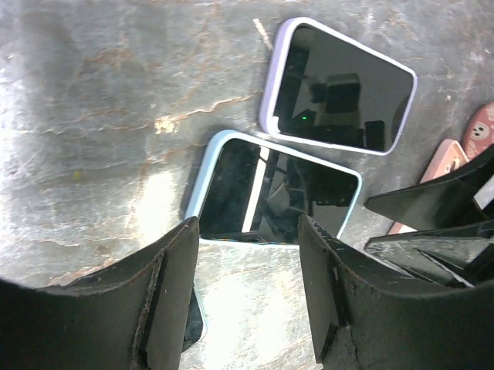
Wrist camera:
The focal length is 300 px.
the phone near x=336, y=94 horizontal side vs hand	right
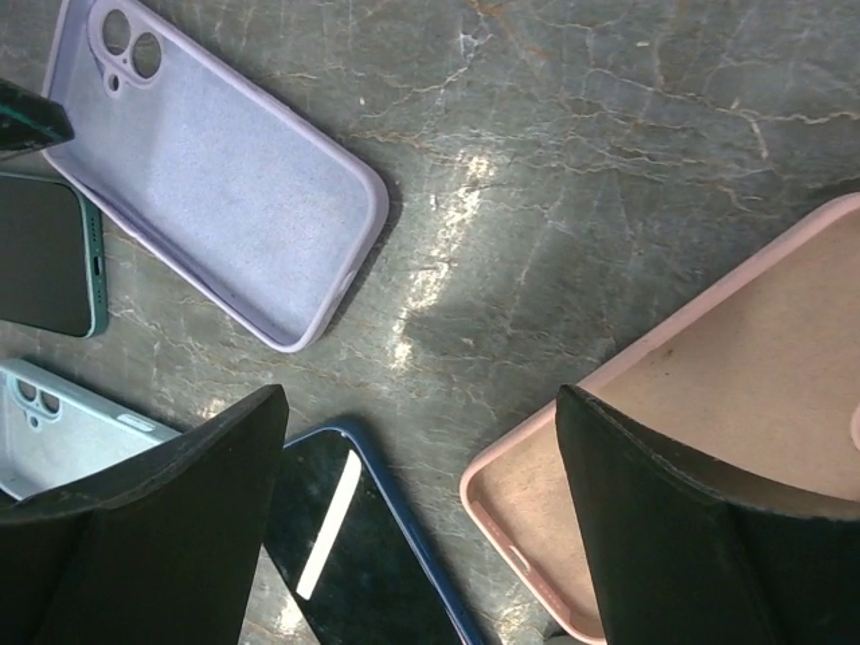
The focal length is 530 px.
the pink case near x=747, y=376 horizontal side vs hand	right
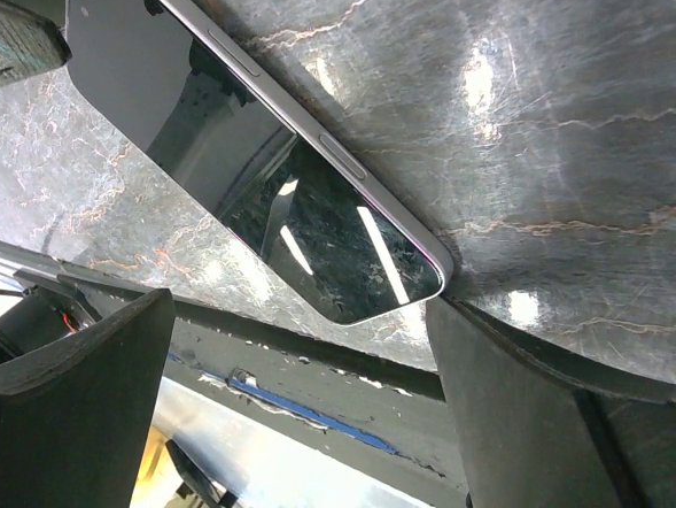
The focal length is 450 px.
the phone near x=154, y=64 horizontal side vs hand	left
